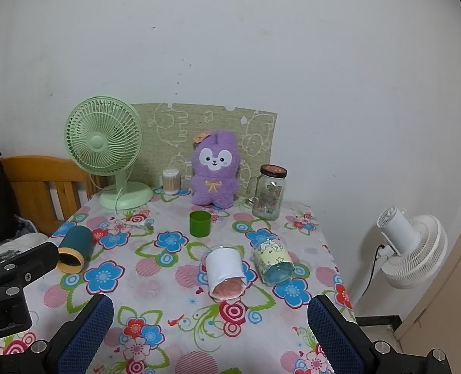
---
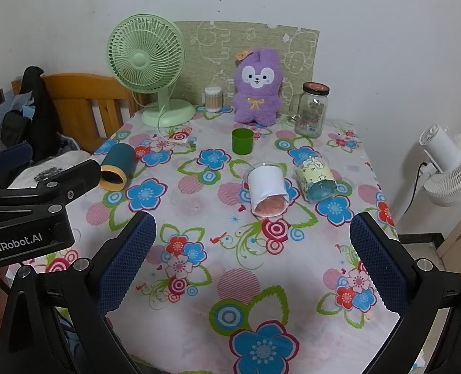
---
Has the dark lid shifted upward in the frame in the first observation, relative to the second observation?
no
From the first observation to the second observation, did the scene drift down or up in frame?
up
